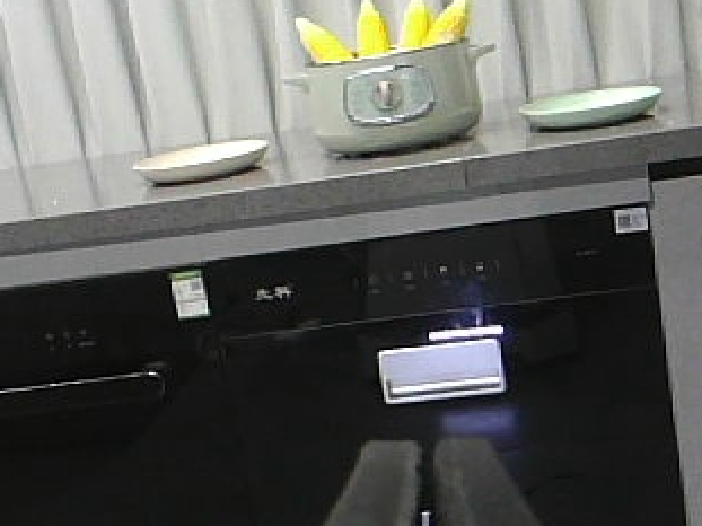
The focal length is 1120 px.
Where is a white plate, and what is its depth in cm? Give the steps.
Position in the image: (170, 170)
Opposite edges: (144, 173), (265, 149)
Apparent span = √((265 − 144)² + (173 − 149)²) = 123 px
Physical span ≈ 18.4 cm
Distance from the camera = focal length × physical span / apparent span = 1120 × 18.4 / 123 = 167.5 cm
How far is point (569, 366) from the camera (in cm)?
148.6
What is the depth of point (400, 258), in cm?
143.4
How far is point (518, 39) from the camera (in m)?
2.009
